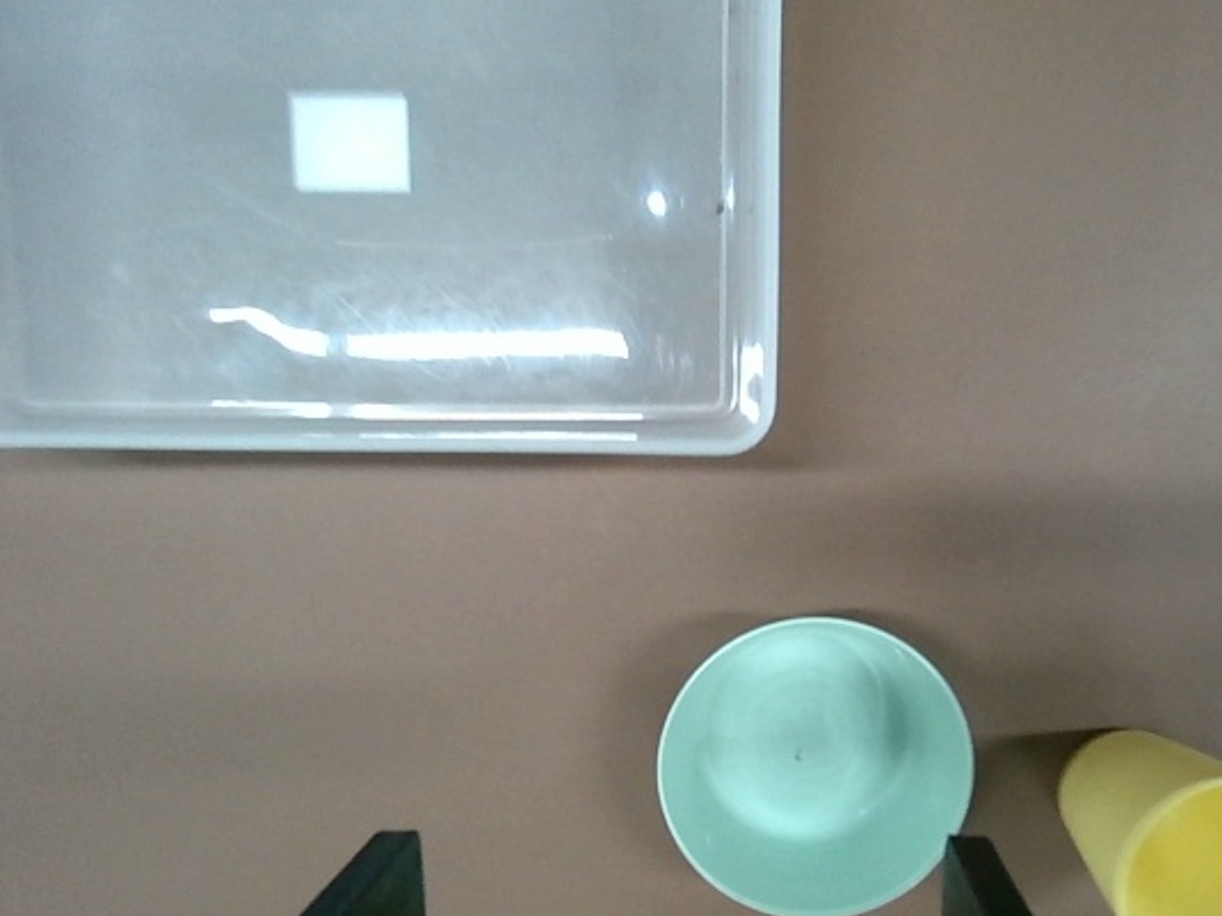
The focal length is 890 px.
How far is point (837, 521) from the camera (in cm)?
36.7
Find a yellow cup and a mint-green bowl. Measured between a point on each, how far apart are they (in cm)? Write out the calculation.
Yellow cup: at (1216, 864), depth ≈ 34.0 cm
Mint-green bowl: at (814, 743), depth ≈ 38.1 cm
Difference across the image ≈ 15.7 cm
Depth difference = 38.1 − 34.0 = 4.1 cm
Total distance = √(difference across the image² + depth difference²) = √(15.7² + 4.1²) = 16.2 cm
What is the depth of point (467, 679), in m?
0.375
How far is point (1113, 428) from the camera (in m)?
0.362
